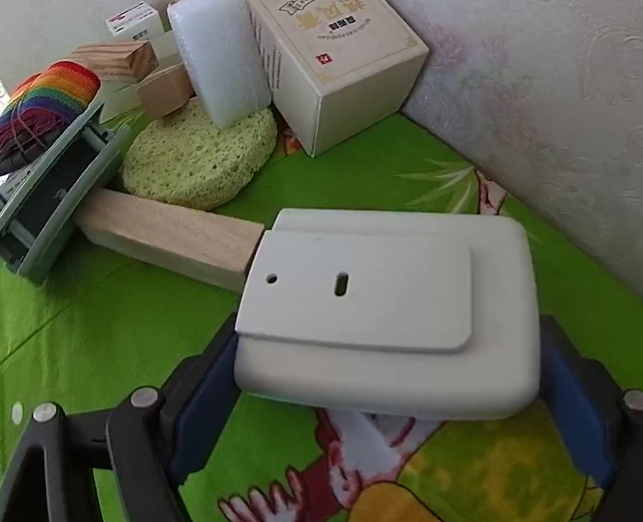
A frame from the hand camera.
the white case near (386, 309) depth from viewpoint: 0.10 meters.
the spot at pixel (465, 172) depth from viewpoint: 0.18 meters.
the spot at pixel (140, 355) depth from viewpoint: 0.16 meters.
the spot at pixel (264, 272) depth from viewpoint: 0.12 meters.
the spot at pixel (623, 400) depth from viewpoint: 0.06 meters.
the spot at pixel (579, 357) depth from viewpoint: 0.08 meters.
